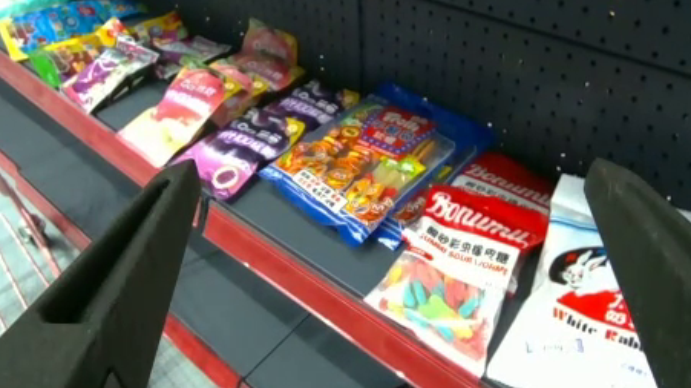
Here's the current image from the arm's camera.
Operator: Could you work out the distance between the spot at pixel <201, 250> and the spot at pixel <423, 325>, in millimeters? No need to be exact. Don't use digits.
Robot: Seven hundred fourteen millimetres.
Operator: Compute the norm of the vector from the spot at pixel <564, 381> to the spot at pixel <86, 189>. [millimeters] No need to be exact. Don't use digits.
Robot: One thousand one hundred fifty-nine millimetres.
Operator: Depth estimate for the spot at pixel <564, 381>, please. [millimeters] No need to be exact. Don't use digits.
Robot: Four hundred nineteen millimetres.
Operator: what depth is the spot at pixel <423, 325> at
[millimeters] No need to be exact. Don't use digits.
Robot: Four hundred sixty-four millimetres.
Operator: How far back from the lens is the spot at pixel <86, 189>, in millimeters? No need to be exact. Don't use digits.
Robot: One thousand two hundred thirty-two millimetres.
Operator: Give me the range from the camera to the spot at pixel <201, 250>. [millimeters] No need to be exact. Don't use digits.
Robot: One thousand seventy-two millimetres.
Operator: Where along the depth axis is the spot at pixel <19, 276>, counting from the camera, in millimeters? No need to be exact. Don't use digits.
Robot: One thousand two hundred three millimetres.
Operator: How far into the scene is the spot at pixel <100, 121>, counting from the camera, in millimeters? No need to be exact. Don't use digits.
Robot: Seven hundred thirty-three millimetres.
